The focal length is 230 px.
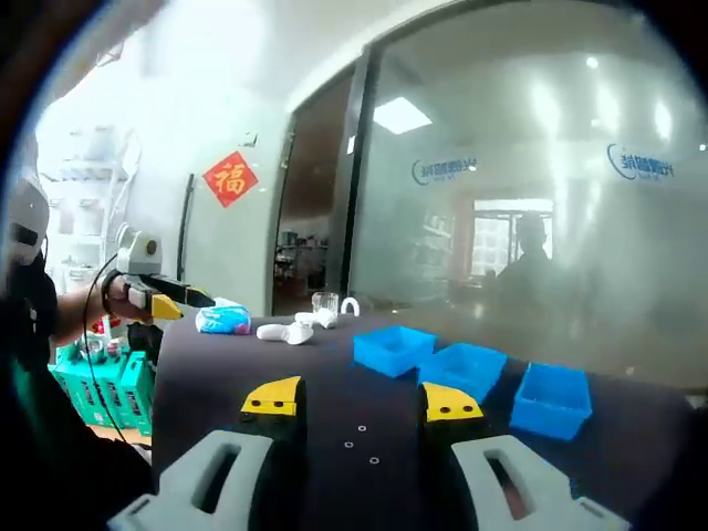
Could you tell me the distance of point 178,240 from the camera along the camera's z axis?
4.036 feet

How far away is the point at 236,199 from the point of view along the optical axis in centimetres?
146.6

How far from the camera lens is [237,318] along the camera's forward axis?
49.9 centimetres

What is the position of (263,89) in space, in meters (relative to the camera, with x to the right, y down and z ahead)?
(-0.878, -1.566, 1.392)

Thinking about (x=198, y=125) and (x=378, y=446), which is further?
(x=198, y=125)

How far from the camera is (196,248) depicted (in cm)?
133.6

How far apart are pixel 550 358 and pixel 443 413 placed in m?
0.58

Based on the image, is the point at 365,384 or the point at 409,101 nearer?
the point at 365,384

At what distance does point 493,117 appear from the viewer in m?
0.52

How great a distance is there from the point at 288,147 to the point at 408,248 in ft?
4.88

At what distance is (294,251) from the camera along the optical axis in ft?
5.86

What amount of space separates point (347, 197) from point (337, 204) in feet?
0.21

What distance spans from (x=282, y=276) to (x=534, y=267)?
1664 mm

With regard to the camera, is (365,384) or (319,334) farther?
(319,334)

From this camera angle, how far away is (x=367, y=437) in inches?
9.09

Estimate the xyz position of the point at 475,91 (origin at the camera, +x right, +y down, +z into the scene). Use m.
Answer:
(0.365, -0.612, 0.549)

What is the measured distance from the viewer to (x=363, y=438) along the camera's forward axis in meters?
0.23

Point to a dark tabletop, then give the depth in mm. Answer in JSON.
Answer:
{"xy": [221, 365], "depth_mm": 339}
